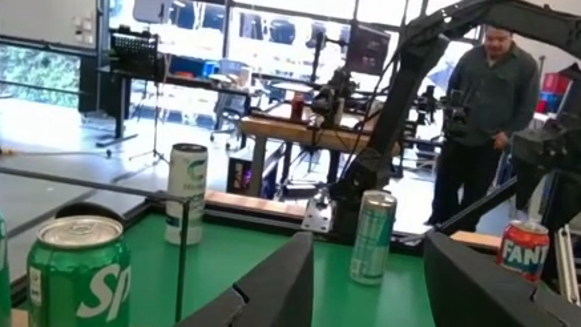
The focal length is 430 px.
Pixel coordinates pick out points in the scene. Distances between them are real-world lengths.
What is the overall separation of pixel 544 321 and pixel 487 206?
783 mm

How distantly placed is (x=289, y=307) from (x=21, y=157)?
4085 millimetres

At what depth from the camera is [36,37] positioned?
159.66 inches

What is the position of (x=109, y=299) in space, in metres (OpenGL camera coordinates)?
(-0.126, -0.096, -0.311)

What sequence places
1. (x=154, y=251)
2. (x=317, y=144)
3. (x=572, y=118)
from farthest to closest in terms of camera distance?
1. (x=317, y=144)
2. (x=154, y=251)
3. (x=572, y=118)

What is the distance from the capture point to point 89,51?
399.0 centimetres

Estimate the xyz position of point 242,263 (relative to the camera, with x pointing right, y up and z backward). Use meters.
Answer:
(-0.072, -0.155, -0.669)

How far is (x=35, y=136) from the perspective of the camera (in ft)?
13.127

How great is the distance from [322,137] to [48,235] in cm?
194.0

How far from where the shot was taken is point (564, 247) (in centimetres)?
68.8

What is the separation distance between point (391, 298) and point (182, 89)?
374.6cm

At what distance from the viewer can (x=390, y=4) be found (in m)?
3.957

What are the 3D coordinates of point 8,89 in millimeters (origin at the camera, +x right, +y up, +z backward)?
(-2572, 673, -4197)

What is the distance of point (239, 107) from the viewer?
3.966 metres

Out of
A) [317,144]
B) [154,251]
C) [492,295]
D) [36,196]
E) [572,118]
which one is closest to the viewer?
[492,295]

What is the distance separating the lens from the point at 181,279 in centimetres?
39.5

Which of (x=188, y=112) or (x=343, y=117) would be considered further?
(x=188, y=112)

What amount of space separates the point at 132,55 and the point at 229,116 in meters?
0.942

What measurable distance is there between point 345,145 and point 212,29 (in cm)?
243.6

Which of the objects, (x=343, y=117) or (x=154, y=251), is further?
(x=343, y=117)

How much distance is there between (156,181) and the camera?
11.385ft

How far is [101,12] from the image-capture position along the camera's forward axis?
400.4 centimetres

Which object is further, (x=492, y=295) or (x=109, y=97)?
(x=109, y=97)
